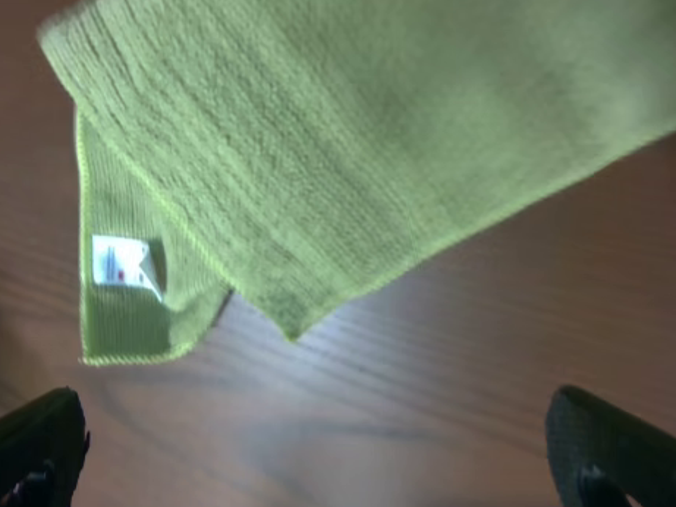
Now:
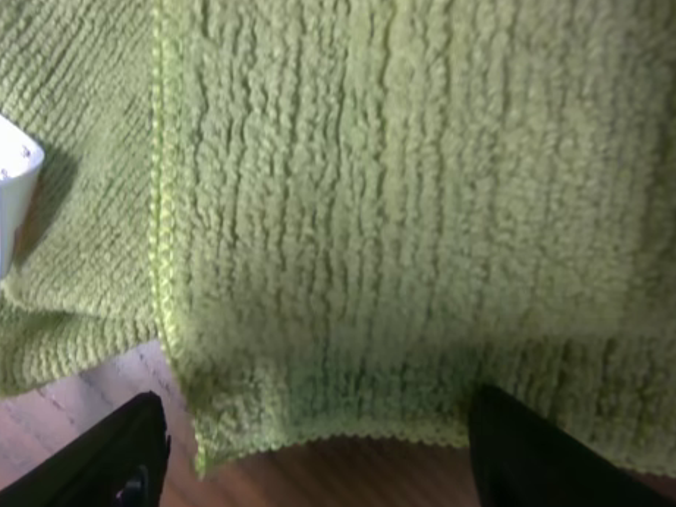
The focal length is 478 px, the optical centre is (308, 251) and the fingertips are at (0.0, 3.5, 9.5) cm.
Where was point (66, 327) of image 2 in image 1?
[196, 301]
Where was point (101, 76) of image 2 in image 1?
[146, 205]
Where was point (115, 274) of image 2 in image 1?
[195, 272]
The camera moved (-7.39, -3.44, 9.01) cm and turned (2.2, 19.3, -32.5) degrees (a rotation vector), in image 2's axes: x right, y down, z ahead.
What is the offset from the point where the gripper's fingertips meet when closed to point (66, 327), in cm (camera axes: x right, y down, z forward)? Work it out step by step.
Match in image 1: (196, 301)
Lens distortion: small
Without the rotation = (196, 301) rotated by (-2.2, -19.3, 32.5) degrees = (-5, 199)
Shift in y = 199 − 327 = -128 px
Pixels from centre = 199 − 251 = -52 px
Depth = (focal length × move down − pixels from centre × move ahead) ÷ shift = (478 × (-3.44) − (-52) × 9.01) ÷ (-128) = (-1644.32 − (-468.52)) ÷ (-128) = -1175.8 ÷ (-128) = 9.2 cm
Right of the camera = (x − centre x) × depth ÷ focal length = (66 − 308) × 9.2 ÷ 478 = -4.7 cm
Down from the camera = (y − centre y) × depth ÷ focal length = (327 − 251) × 9.2 ÷ 478 = 1.5 cm
From the fingertips = (right, down, depth) − fingertips = (-4.7, 1.5, 9.2) − (0.0, 3.5, 9.5) = (-4.7, -2.0, -0.3) cm
If I closed now, would that point be between the fingertips? no
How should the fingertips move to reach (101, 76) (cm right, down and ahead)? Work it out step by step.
Match in image 1: (146, 205)
Lens distortion: small
Without the rotation = (146, 205) rotated by (-2.2, -19.3, 32.5) degrees = (5, 73)
Shift in x = 5 − 101 = -96 px
Pixels from centre = 5 − 308 = -303 px
Depth = (focal length × move right − pixels from centre × move ahead) ÷ shift = (478 × (-7.39) − (-303) × 9.01) ÷ (-96) = (-3532.42 − (-2730.03)) ÷ (-96) = -802.39 ÷ (-96) = 8.4 cm
Right of the camera = (x − centre x) × depth ÷ focal length = (101 − 308) × 8.4 ÷ 478 = -3.6 cm
Down from the camera = (y − centre y) × depth ÷ focal length = (76 − 251) × 8.4 ÷ 478 = -3.1 cm
From the fingertips = (right, down, depth) − fingertips = (-3.6, -3.1, 8.4) − (0.0, 3.5, 9.5) = (-3.6, -6.6, -1.1) cm
If I closed now, would that point be between the fingertips? no
